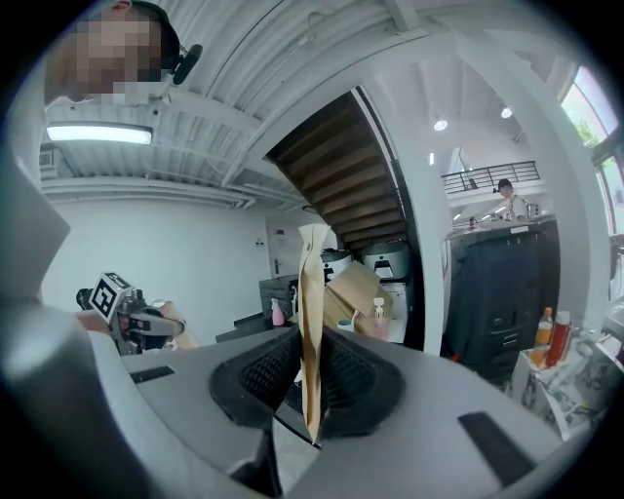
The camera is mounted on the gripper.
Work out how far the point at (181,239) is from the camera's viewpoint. about 1.94 metres
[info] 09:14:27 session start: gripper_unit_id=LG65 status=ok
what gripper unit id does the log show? the log shows the gripper unit id as LG65.
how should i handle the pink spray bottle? keep it upright and avoid squeezing the trigger
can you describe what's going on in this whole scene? it's a fisheye view of a white-walled indoor space with a metal ceiling and a dark staircase, seen from a gripper. one person is close by at the upper left and another is in the background on the right. there are bottles, boxes and some equipment around the room.
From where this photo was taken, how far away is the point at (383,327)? about 0.50 metres
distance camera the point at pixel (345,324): about 0.69 metres
